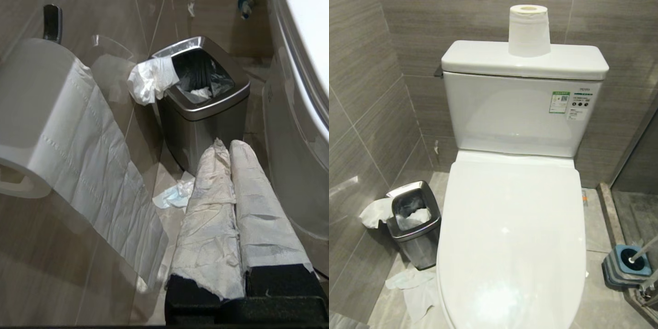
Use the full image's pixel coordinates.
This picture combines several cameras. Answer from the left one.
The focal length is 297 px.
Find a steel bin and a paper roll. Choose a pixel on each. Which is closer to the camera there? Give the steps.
Steel bin: pixel (203, 105), depth ≈ 59.7 cm
Paper roll: pixel (21, 119), depth ≈ 18.1 cm
Compare the depths: 18.1 < 59.7
Closer: paper roll
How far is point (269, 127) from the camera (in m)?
0.890
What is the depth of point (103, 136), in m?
0.270
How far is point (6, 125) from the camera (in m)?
0.176
